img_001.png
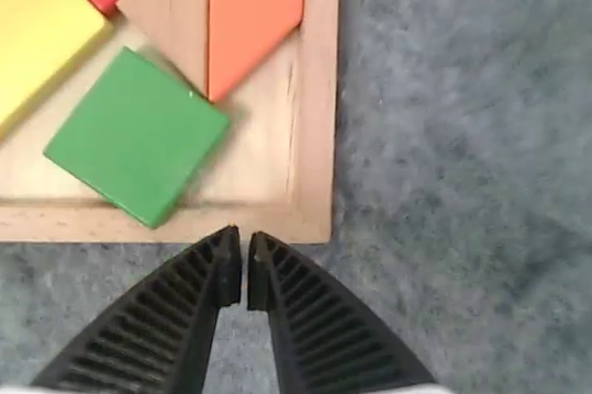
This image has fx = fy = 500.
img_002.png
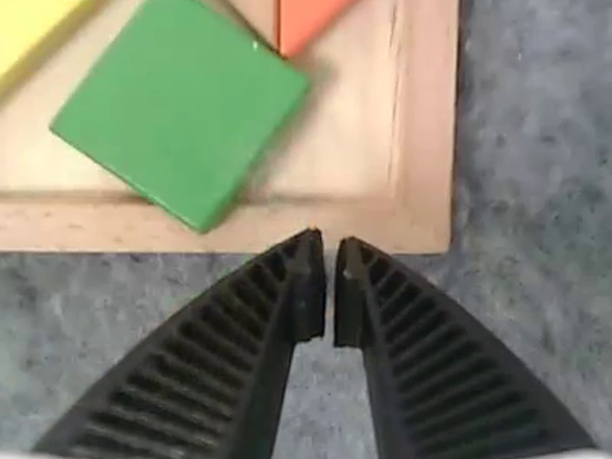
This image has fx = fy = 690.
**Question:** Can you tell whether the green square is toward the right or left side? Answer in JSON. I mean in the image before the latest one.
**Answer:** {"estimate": "left"}

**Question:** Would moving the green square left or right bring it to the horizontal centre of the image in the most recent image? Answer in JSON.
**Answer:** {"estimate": "right"}

